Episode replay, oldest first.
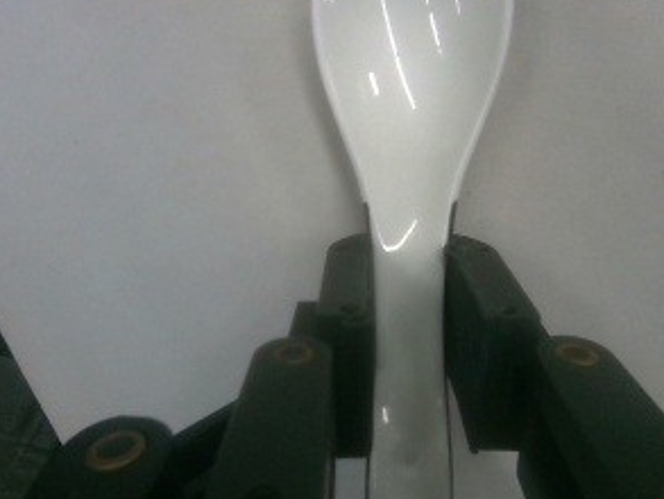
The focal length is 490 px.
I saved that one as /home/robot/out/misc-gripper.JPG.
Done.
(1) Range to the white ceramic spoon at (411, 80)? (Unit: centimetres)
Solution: 9.5cm
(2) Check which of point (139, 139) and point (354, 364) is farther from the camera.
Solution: point (139, 139)
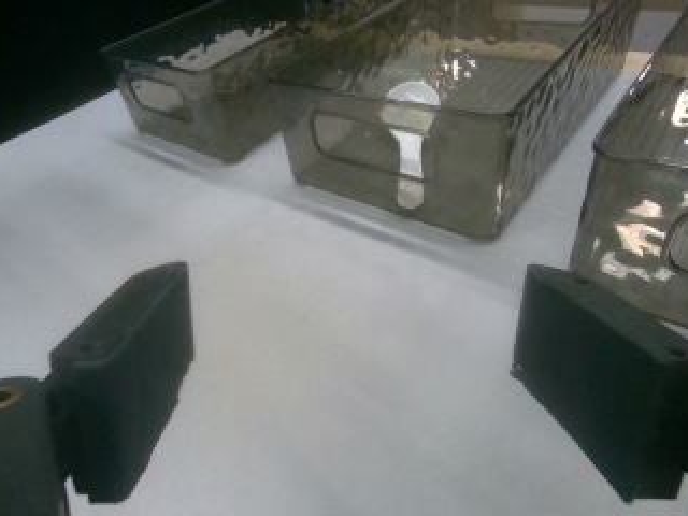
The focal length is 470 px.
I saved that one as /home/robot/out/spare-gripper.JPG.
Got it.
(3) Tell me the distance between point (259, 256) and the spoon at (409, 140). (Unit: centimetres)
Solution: 11.1cm
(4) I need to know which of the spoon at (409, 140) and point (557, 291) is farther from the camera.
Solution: the spoon at (409, 140)
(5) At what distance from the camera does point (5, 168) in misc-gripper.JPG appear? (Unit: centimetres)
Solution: 12.6cm
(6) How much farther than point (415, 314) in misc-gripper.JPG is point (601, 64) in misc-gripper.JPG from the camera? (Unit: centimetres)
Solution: 2.4cm
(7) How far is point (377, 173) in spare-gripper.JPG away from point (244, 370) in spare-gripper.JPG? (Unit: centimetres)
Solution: 13.7cm
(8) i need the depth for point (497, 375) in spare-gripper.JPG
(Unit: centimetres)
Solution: 20.6cm
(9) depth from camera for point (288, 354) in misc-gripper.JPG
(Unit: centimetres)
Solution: 6.8cm
